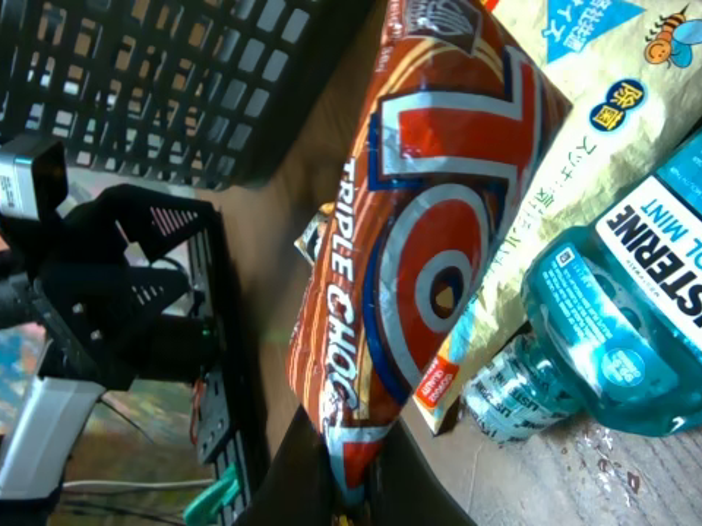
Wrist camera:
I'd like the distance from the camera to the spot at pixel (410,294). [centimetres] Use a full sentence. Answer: Looking through the camera, the spot at pixel (410,294) is about 7.3 cm away.
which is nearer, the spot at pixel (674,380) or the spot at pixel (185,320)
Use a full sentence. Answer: Of the spot at pixel (674,380) and the spot at pixel (185,320), the camera is closer to the spot at pixel (674,380).
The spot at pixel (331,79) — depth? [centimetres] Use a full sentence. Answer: The distance from the camera to the spot at pixel (331,79) is 41.9 cm.
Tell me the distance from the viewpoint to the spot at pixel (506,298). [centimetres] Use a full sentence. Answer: The distance between the lens and the spot at pixel (506,298) is 20.0 cm.
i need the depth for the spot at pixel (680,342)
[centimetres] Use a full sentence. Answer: Seen from the camera, the spot at pixel (680,342) lies at a depth of 13.4 cm.
